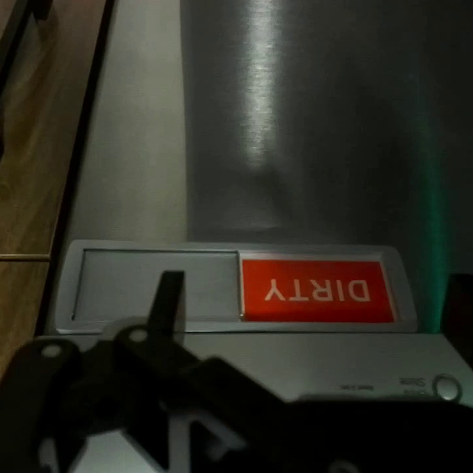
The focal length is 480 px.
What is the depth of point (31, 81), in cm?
36.2
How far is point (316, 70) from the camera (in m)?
0.356
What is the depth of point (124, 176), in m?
0.283
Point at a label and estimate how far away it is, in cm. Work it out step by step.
Pixel: (296, 291)
Edges: (241, 290), (388, 292)
Size in pixels = √((388 - 241)² + (292 - 290)²) = 147 px
Physical size ≈ 7.6 cm
Distance from the camera = focal length · physical size / size in pixels = 480 · 7.6 / 147 = 24.8 cm
